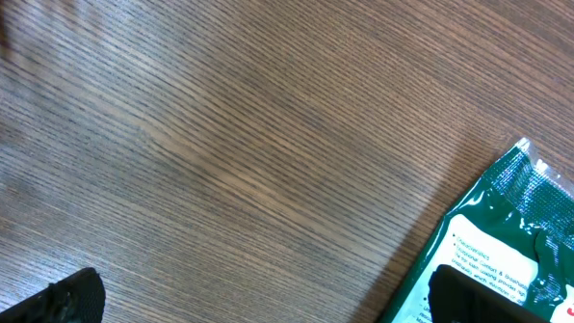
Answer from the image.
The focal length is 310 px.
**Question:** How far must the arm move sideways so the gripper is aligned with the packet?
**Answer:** right 13 cm

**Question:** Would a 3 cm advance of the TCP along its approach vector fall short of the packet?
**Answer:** yes

